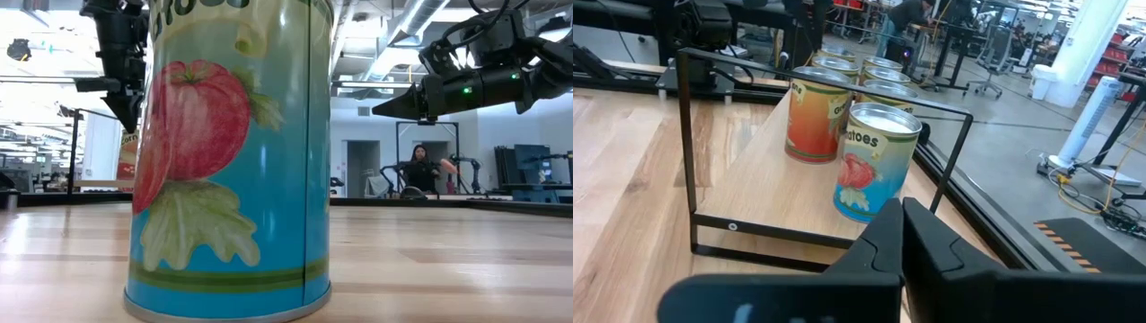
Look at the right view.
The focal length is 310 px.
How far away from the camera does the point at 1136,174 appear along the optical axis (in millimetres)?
2878

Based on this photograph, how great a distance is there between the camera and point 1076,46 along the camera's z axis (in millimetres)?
4438

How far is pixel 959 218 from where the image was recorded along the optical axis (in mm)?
425

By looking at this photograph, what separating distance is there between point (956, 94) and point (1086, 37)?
2.03m

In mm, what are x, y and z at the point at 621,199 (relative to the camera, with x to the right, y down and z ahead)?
(-250, 40, 331)

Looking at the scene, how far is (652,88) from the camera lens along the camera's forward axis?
0.56 m

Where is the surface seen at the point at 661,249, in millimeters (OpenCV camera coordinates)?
(-181, 81, 288)

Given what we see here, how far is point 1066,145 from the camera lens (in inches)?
117.99

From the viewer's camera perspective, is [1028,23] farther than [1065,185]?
Yes

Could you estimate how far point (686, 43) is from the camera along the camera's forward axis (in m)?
0.54

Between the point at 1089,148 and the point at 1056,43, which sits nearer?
the point at 1089,148

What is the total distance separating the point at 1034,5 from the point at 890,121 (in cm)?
545.4

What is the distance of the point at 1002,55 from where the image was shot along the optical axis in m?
4.67

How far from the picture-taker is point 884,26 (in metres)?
4.12

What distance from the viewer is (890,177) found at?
0.28 m

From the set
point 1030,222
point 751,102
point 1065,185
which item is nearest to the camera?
point 751,102

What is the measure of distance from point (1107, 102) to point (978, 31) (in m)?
2.31

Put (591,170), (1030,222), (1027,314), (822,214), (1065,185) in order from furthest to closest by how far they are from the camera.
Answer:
(1065,185)
(1030,222)
(591,170)
(822,214)
(1027,314)

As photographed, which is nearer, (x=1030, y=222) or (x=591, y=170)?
(x=591, y=170)

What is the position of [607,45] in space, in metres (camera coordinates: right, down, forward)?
(-0.700, -0.323, 0.874)

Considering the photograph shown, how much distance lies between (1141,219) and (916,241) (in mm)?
3157

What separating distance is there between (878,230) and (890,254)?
0.01 metres

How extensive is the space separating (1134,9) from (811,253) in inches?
239.84
